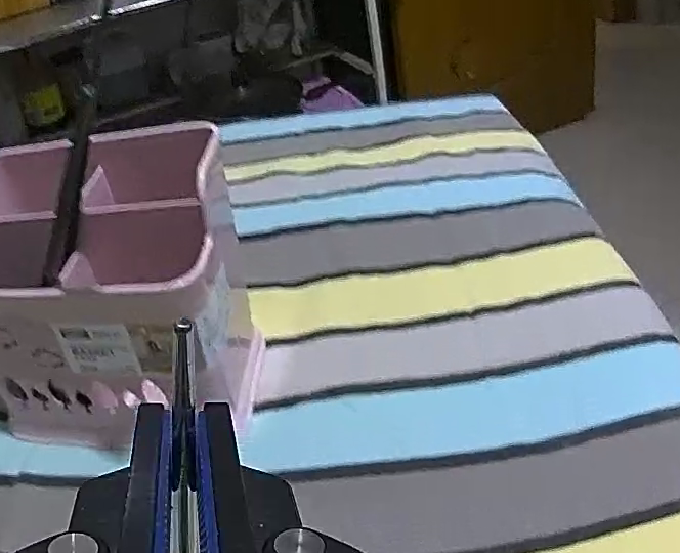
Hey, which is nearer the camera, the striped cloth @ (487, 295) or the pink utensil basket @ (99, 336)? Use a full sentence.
Looking at the striped cloth @ (487, 295) and the pink utensil basket @ (99, 336), what sits nearer the lens is the pink utensil basket.
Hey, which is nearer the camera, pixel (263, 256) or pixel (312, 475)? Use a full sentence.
Looking at pixel (263, 256) and pixel (312, 475), what sits nearer the lens is pixel (312, 475).
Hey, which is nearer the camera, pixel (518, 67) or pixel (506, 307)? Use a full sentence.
Looking at pixel (518, 67) and pixel (506, 307), what sits nearer the lens is pixel (506, 307).
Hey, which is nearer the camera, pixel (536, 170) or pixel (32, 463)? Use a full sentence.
Looking at pixel (536, 170) and pixel (32, 463), what sits nearer the lens is pixel (32, 463).
